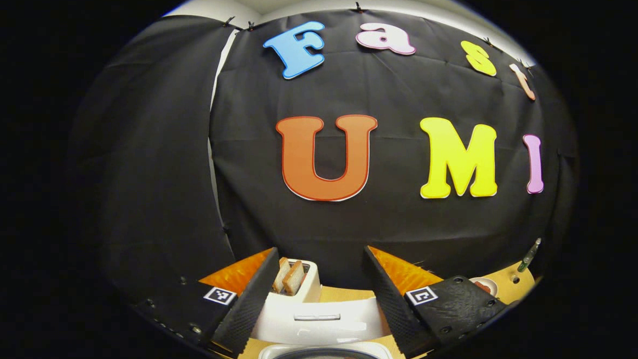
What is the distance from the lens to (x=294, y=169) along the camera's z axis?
1.707 ft

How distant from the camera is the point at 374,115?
451mm

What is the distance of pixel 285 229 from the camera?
545 millimetres

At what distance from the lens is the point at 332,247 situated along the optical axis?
0.52m

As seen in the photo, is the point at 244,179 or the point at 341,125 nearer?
the point at 341,125

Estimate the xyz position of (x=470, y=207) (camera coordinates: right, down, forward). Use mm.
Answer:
(499, 104, 401)

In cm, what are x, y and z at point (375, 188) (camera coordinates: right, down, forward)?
(16.2, 3.1, 47.2)

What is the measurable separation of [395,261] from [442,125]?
1.630ft

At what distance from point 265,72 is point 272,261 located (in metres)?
0.67

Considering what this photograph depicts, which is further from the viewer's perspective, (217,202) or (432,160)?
(217,202)

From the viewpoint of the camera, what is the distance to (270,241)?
57.2 centimetres

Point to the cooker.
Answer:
[320,322]

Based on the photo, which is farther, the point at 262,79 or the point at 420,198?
the point at 262,79

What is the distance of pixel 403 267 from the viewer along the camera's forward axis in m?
0.10

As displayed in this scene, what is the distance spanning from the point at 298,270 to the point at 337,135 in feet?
1.40

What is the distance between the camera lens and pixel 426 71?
37.3 centimetres

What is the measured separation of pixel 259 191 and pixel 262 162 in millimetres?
107

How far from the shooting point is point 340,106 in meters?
0.47
